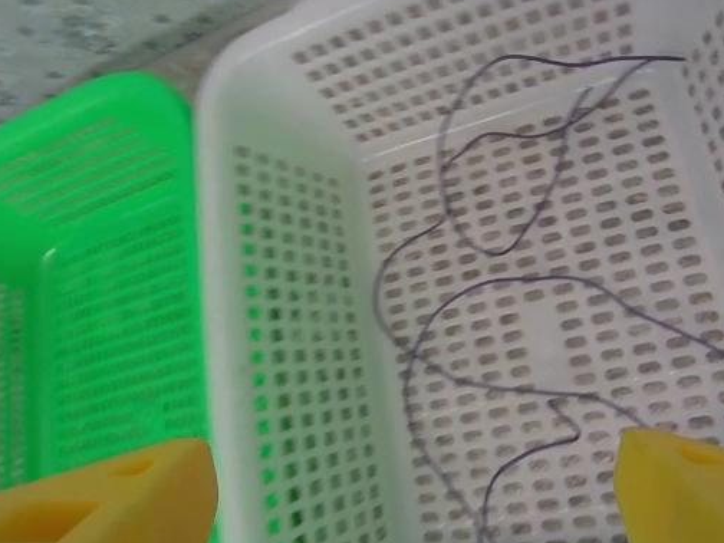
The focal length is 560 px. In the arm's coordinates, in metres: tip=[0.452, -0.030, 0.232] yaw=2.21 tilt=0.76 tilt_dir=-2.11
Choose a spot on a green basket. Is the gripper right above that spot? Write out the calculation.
Green basket: pixel (76, 369)
Spot straight below the gripper: (557, 413)
Gap right in the image: about -0.341 m
Gap up in the image: about 0.031 m
Image right, in the arm's axes = (cos(yaw), sin(yaw)) = (cos(2.21), sin(2.21)) = (-0.597, 0.803)
Image up, in the arm's axes = (-sin(yaw), cos(yaw)) = (-0.803, -0.597)
Move = gap right * image right + gap up * image up = -0.341 * (-0.597, 0.803) + 0.031 * (-0.803, -0.597) = (0.179, -0.292) m
New position = tip + move = (0.452, -0.030) + (0.179, -0.292) = (0.631, -0.322) m
Length of the move = sqrt(0.179^2 + (-0.292)^2) = 0.342 m
Lined up (within 0.02 m)? 0.342 >= 0.02, so no
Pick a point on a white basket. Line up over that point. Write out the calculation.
White basket: pixel (711, 197)
Spot straight below the gripper: (557, 413)
Gap right in the image: about 0.084 m
Gap up in the image: about 0.102 m
Image right, in the arm's axes = (cos(yaw), sin(yaw)) = (cos(2.21), sin(2.21)) = (-0.597, 0.803)
Image up, in the arm's axes = (-sin(yaw), cos(yaw)) = (-0.803, -0.597)
Move = gap right * image right + gap up * image up = 0.084 * (-0.597, 0.803) + 0.102 * (-0.803, -0.597) = (-0.132, 0.007) m
New position = tip + move = (0.452, -0.030) + (-0.132, 0.007) = (0.320, -0.023) m
Length of the move = sqrt((-0.132)^2 + 0.007^2) = 0.132 m
Already lined up (within 0.02 m)? 0.132 >= 0.02, so no
